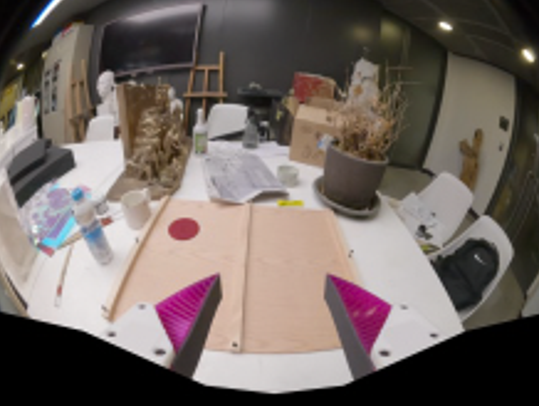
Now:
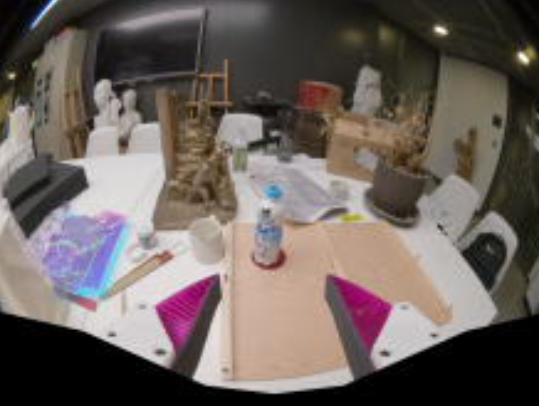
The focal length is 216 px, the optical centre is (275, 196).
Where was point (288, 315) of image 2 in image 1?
[173, 281]
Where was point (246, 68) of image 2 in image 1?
[241, 60]
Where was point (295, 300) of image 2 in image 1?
[186, 270]
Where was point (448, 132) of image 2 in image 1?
[453, 133]
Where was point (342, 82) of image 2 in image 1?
[337, 76]
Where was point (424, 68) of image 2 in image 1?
[430, 65]
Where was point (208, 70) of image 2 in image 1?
[205, 62]
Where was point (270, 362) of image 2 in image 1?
hidden
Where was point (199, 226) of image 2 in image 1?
[129, 197]
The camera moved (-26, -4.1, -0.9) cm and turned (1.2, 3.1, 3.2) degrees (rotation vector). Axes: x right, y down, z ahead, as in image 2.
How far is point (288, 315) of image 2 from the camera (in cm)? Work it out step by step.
In image 1: (173, 281)
Lens distortion: too large to triangulate
Estimated depth: about 40.3 cm
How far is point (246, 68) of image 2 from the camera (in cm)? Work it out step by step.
In image 1: (241, 60)
Lens distortion: too large to triangulate
Estimated depth: about 218.8 cm
